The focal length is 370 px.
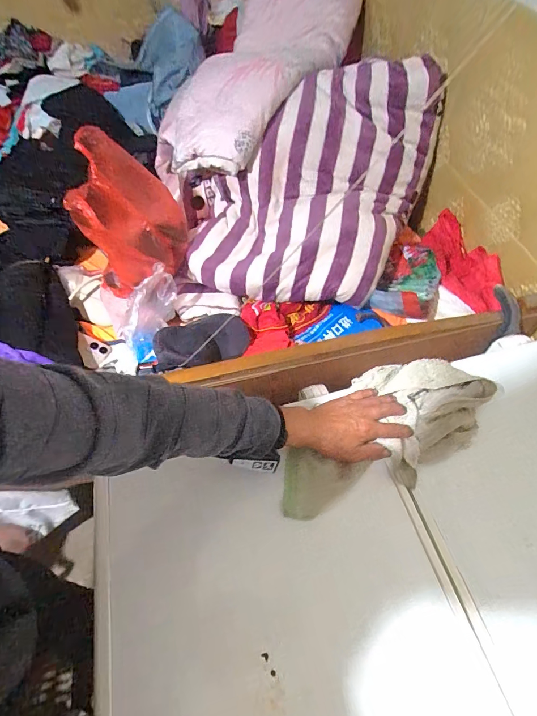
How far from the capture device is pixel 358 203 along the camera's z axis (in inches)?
40.89

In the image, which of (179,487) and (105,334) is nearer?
(179,487)

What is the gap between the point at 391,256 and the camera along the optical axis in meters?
1.148

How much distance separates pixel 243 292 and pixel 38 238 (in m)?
0.720

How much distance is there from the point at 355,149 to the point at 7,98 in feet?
4.377

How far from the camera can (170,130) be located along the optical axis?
114.1 cm

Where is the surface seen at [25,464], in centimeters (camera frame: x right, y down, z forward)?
(-16.8, 7.4, 25.6)

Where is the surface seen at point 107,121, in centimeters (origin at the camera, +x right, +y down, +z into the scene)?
(-63.8, -93.6, 146.8)

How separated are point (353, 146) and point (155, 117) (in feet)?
3.155

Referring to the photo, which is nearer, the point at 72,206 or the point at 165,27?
the point at 72,206

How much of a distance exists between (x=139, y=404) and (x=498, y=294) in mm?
799

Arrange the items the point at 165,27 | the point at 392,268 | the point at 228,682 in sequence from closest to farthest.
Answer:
1. the point at 228,682
2. the point at 392,268
3. the point at 165,27

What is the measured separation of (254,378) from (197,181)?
78.7 centimetres

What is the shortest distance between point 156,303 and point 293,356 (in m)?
0.383

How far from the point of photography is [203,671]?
67.2 centimetres

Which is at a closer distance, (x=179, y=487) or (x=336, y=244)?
(x=179, y=487)

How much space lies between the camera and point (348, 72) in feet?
3.569

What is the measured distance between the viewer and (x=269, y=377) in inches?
30.08

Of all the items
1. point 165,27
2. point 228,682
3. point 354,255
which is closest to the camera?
point 228,682

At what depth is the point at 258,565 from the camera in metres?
0.734

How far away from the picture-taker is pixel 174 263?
1.017 m

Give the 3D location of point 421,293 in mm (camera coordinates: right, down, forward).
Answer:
(423, -180, 1028)

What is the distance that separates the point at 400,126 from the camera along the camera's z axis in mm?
1025
